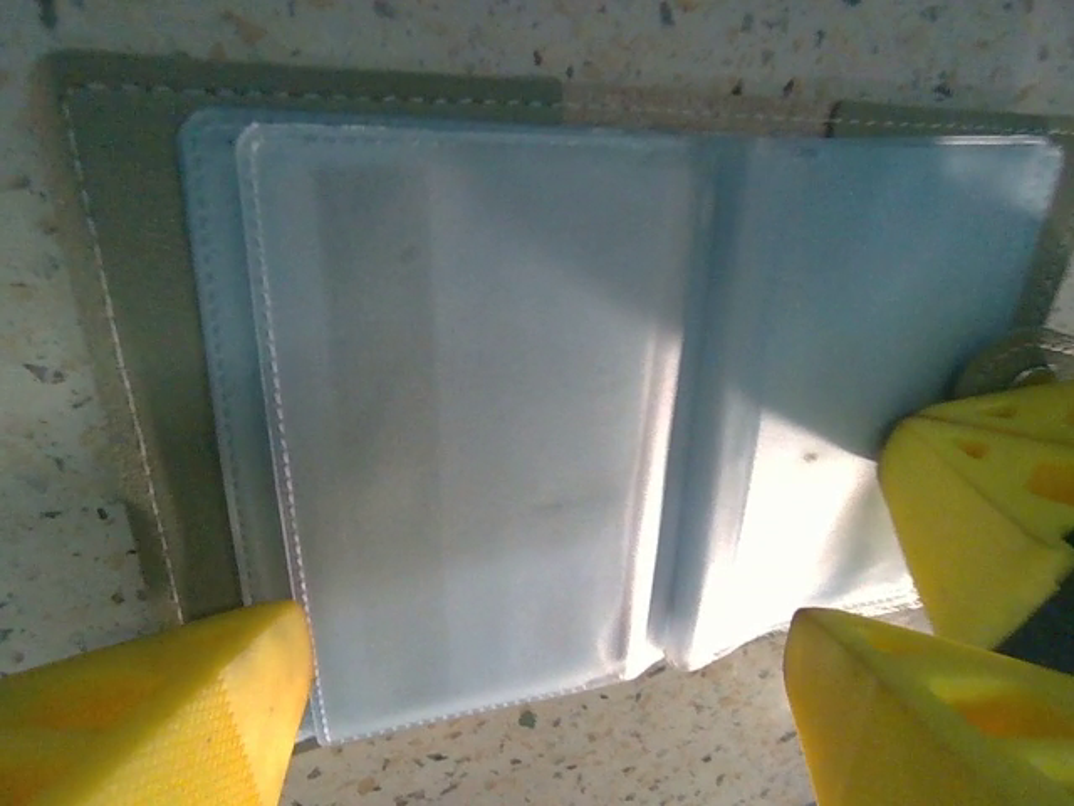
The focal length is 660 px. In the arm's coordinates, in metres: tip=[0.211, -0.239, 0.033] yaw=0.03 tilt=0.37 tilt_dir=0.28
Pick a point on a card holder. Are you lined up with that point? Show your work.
Card holder: at (469, 387)
Going straight down, the gripper lands at: (516, 584)
Offset right in the picture: about -0.006 m
Offset up in the picture: about 0.035 m
Picture right, in the arm's axes = (cos(yaw), sin(yaw)) = (cos(0.03), sin(0.03)) = (1.000, 0.030)
Picture up, in the arm's axes = (-sin(yaw), cos(yaw)) = (-0.030, 1.000)
Move = offset right * picture right + offset up * picture up = -0.006 * (1.000, 0.030) + 0.035 * (-0.030, 1.000) = (-0.007, 0.035) m
Target = tip + move = (0.211, -0.239) + (-0.007, 0.035) = (0.204, -0.204) m
Distance to move = sqrt((-0.007)^2 + 0.035^2) = 0.036 m
Lined up (within 0.02 m)? 0.036 >= 0.02, so no
